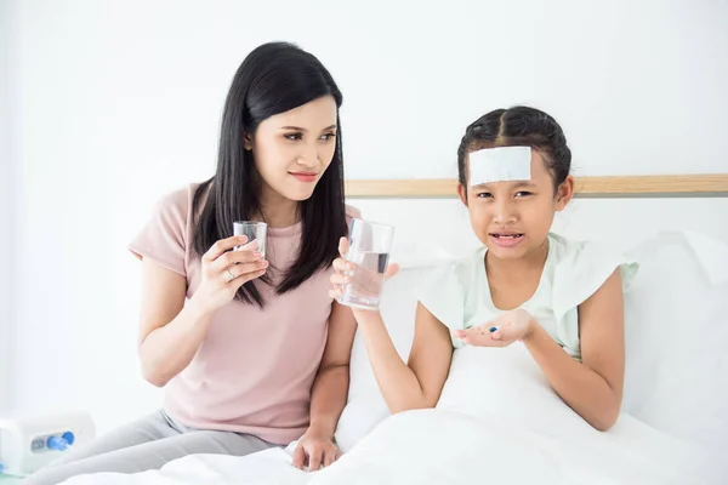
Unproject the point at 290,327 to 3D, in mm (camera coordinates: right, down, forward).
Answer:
(-162, 189, 1582)

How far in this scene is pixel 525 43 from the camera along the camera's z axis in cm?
189

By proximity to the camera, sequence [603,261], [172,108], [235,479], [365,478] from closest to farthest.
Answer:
[365,478] → [235,479] → [603,261] → [172,108]

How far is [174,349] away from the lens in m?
1.47

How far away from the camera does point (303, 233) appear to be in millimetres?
1629

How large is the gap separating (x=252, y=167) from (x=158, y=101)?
1021 mm

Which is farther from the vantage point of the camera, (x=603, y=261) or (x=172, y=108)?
(x=172, y=108)

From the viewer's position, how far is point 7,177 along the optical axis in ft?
8.87

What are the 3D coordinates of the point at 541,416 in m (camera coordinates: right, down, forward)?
(0.30, 0.29, 1.21)

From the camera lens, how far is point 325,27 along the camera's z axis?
2188 mm

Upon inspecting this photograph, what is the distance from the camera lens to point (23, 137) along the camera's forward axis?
2695mm

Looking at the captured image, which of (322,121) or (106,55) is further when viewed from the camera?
(106,55)

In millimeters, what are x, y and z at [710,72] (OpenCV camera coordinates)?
(832, -409, 1721)

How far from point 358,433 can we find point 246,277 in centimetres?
41

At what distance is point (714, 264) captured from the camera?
58.8 inches

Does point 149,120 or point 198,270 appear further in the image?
point 149,120

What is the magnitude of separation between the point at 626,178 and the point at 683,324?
0.44 m

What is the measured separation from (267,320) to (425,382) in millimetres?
375

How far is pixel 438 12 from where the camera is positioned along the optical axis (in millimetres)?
2016

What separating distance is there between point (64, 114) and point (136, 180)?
0.40 meters

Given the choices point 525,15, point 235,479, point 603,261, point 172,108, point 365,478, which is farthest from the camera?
point 172,108

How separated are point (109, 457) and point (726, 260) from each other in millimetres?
1300

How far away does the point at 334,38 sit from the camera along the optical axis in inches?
85.6
